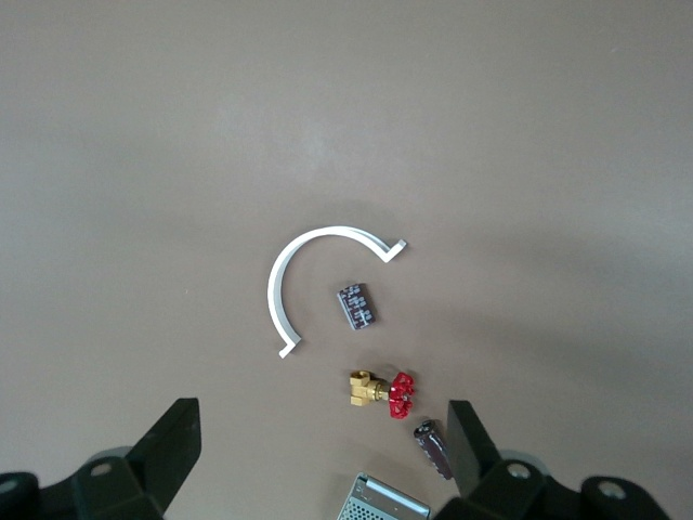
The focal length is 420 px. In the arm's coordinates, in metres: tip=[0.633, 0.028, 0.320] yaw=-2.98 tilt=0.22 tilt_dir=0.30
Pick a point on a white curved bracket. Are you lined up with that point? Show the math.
White curved bracket: at (386, 254)
Where the gripper would land: (403, 284)
Offset right in the picture ≈ -0.016 m
Offset up in the picture ≈ 0.038 m
Picture right, in the arm's axes = (cos(yaw), sin(yaw)) = (cos(-2.98), sin(-2.98)) = (-0.987, -0.161)
Picture up, in the arm's axes = (-sin(yaw), cos(yaw)) = (0.161, -0.987)
Move = offset right × picture right + offset up × picture up = -0.016 × (-0.987, -0.161) + 0.038 × (0.161, -0.987) = (0.022, -0.035) m
Target = tip + move = (0.633, 0.028) + (0.022, -0.035) = (0.655, -0.007) m
Length of the move = √(0.022² + (-0.035)²) = 0.041 m
Lined up (within 0.02 m)? 0.041 ≥ 0.02, so no
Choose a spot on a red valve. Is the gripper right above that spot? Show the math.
Red valve: at (403, 385)
Where the gripper would land: (403, 284)
Offset right in the picture ≈ 0.003 m
Offset up in the picture ≈ -0.107 m
Picture right, in the arm's axes = (cos(yaw), sin(yaw)) = (cos(-2.98), sin(-2.98)) = (-0.987, -0.161)
Picture up, in the arm's axes = (-sin(yaw), cos(yaw)) = (0.161, -0.987)
Move = offset right × picture right + offset up × picture up = 0.003 × (-0.987, -0.161) + (-0.107) × (0.161, -0.987) = (-0.020, 0.105) m
Target = tip + move = (0.633, 0.028) + (-0.020, 0.105) = (0.613, 0.133) m
Length of the move = √((-0.020)² + 0.105²) = 0.107 m
Lined up (within 0.02 m)? 0.107 ≥ 0.02, so no
